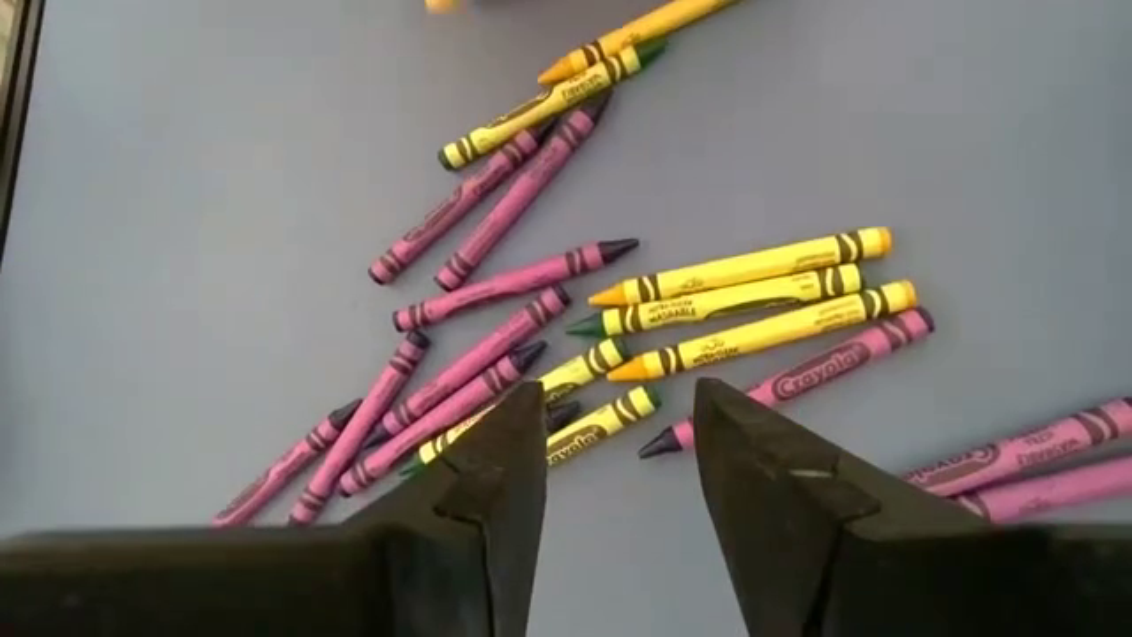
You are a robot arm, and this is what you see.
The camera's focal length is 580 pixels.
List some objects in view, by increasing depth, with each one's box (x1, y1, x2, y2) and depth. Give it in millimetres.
1. purple crayon: [955, 458, 1132, 524]; 147 mm
2. purple crayon: [904, 398, 1132, 497]; 150 mm
3. yellow crayon: [607, 281, 916, 380]; 163 mm
4. purple crayon: [639, 308, 934, 458]; 163 mm
5. yellow crayon: [589, 226, 891, 306]; 168 mm
6. yellow crayon: [566, 264, 863, 336]; 170 mm
7. yellow crayon: [547, 386, 662, 467]; 182 mm
8. yellow crayon: [538, 338, 630, 405]; 185 mm
9. purple crayon: [393, 239, 639, 331]; 192 mm
10. purple crayon: [364, 285, 570, 446]; 193 mm
11. purple crayon: [340, 342, 545, 497]; 194 mm
12. yellow crayon: [439, 39, 667, 170]; 199 mm
13. purple crayon: [435, 90, 612, 292]; 201 mm
14. purple crayon: [370, 120, 554, 285]; 206 mm
15. purple crayon: [290, 331, 430, 524]; 206 mm
16. purple crayon: [212, 400, 363, 527]; 215 mm

